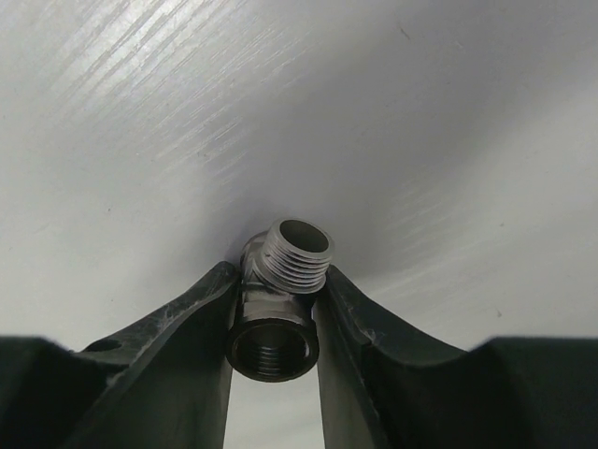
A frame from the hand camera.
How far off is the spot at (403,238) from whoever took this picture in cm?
Approx. 13.7 cm

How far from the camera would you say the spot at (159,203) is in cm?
Approx. 13.1 cm

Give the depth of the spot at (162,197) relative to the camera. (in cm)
Approx. 13.0 cm

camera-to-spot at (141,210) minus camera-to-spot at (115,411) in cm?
Approx. 8.4 cm

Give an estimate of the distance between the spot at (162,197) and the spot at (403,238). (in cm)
Approx. 8.1 cm

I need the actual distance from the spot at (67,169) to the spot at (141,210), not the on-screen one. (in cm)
Approx. 2.6 cm

